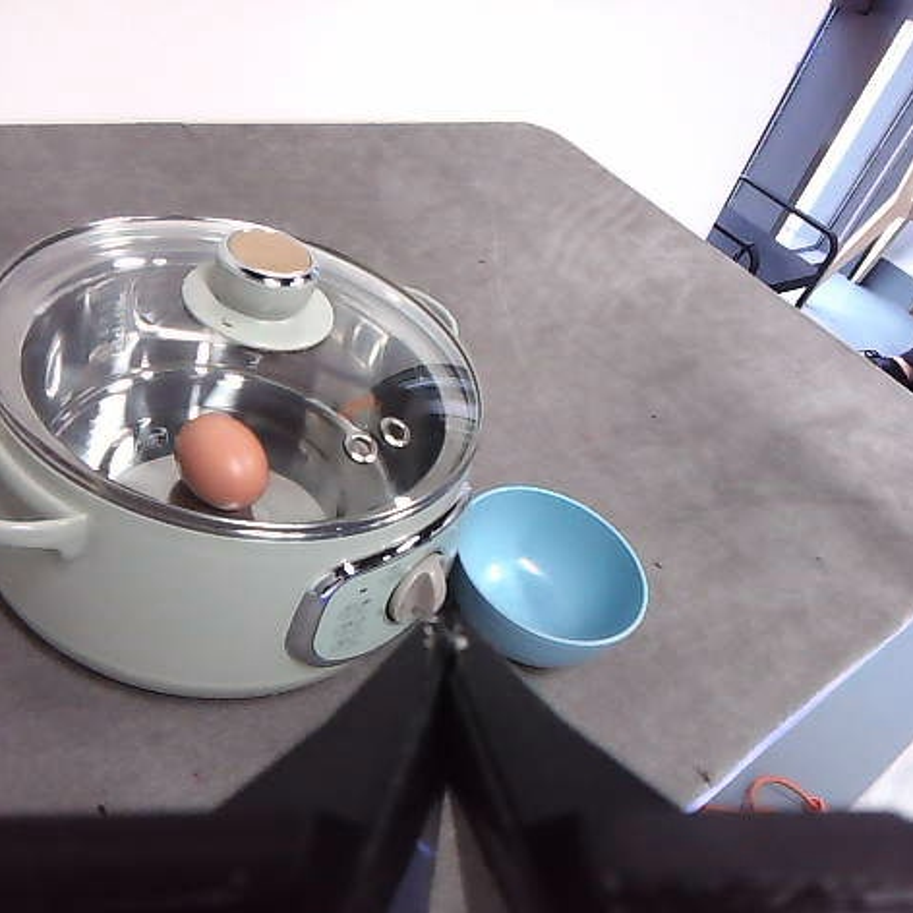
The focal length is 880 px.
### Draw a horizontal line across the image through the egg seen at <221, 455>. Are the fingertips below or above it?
In the image, the fingertips are below the egg seen at <221, 455>.

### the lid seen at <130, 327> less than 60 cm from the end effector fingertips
yes

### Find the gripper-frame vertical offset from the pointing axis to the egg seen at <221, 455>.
Shift 8.0 cm down.

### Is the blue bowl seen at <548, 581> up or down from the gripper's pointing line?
Move the gripper down.

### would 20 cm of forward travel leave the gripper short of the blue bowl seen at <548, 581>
yes

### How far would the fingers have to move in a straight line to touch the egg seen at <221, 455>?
It measures 33.7 cm.

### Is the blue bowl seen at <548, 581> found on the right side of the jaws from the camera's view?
yes

